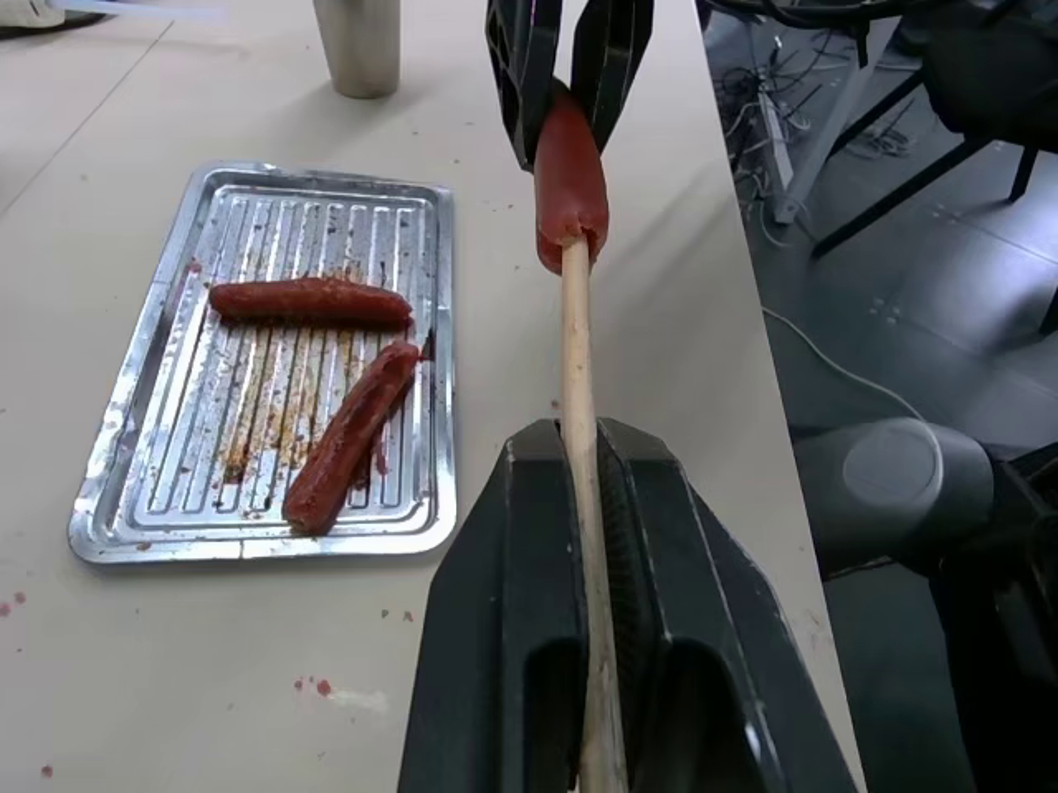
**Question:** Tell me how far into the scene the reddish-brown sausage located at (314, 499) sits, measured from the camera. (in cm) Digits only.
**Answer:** 23.4

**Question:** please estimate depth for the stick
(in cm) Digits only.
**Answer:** 6.5

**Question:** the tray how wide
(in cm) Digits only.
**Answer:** 13.7

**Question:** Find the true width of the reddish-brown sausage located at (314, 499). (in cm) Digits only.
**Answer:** 1.9

